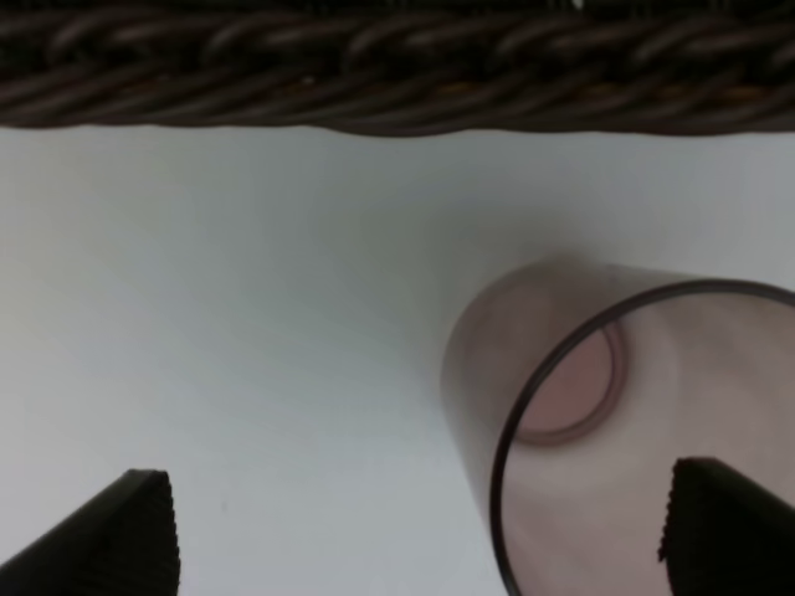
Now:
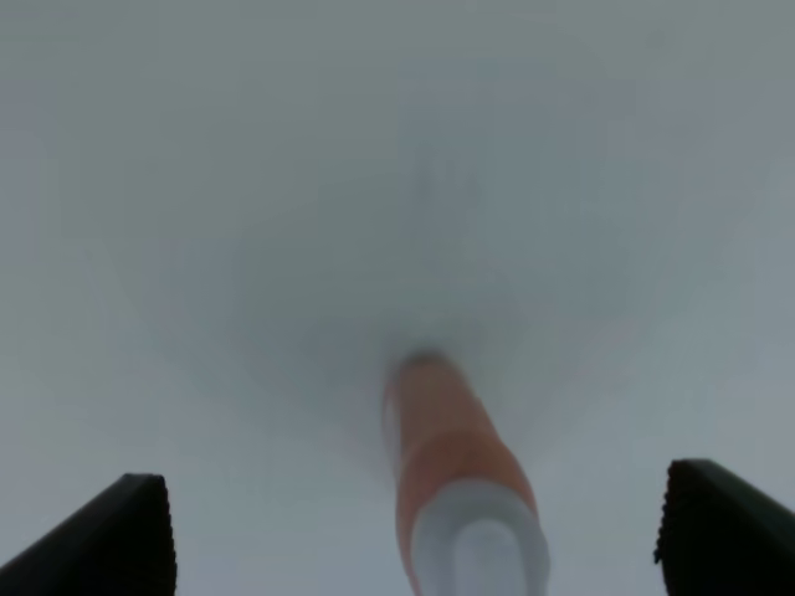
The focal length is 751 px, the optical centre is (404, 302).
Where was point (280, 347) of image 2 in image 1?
out of view
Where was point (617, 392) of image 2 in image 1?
out of view
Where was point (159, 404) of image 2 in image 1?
out of view
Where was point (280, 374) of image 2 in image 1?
out of view
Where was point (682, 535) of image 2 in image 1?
on the gripper
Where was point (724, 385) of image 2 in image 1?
out of view
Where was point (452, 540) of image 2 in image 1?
out of view
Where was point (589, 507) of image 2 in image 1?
out of view
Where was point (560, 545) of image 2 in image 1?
out of view
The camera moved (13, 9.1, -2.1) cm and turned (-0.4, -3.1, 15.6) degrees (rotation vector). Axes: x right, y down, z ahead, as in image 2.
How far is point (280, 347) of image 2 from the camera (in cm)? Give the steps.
Same point in image 1: out of view, so can't triangulate
Depth ≈ 24.3 cm
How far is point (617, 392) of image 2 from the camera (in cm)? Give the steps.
Same point in image 1: out of view, so can't triangulate
Depth ≈ 25.5 cm
